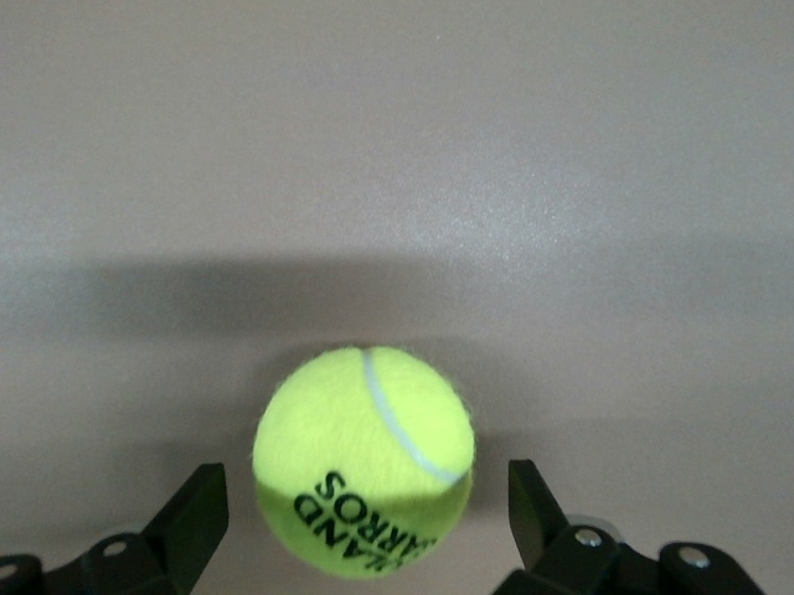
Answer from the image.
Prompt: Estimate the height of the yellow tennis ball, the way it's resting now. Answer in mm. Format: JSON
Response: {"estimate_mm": 56}

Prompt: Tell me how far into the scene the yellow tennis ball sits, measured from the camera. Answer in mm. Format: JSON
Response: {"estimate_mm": 128}

